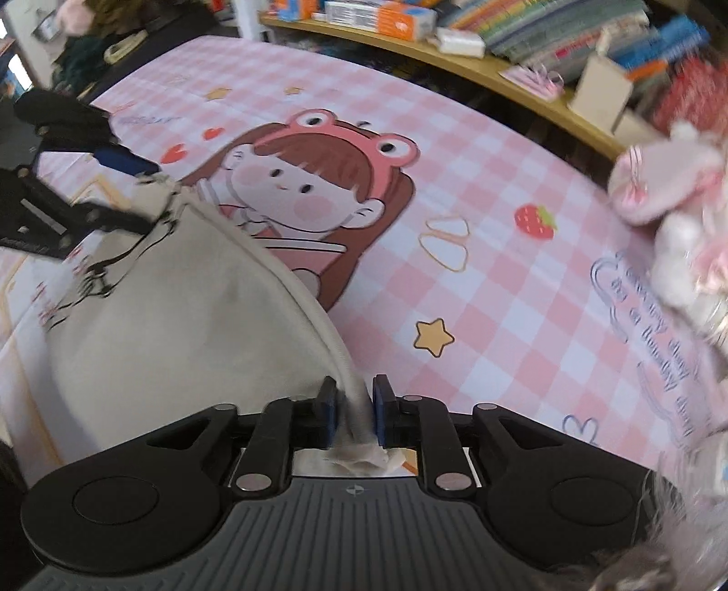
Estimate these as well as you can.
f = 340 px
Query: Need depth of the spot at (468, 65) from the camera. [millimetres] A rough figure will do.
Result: 301 mm.
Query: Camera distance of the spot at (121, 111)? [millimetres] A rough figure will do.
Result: 373 mm.
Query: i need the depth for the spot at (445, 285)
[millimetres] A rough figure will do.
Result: 219 mm.
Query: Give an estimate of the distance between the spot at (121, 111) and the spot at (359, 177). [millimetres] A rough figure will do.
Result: 428 mm.
